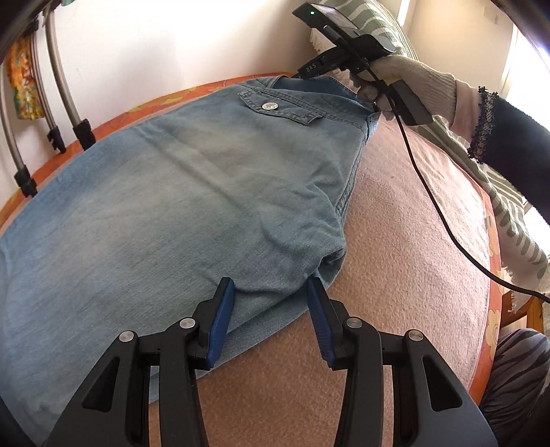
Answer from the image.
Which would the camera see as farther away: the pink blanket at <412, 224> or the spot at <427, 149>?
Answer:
the spot at <427, 149>
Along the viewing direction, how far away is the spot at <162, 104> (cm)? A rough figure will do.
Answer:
~28 centimeters
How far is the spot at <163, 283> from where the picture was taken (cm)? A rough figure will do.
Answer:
~11 centimeters
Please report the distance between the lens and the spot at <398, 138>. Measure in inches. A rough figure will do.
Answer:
~11 inches
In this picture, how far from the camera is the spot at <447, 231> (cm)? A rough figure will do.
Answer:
~17 centimeters
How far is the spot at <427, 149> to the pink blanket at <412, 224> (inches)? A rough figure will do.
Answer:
~9 inches
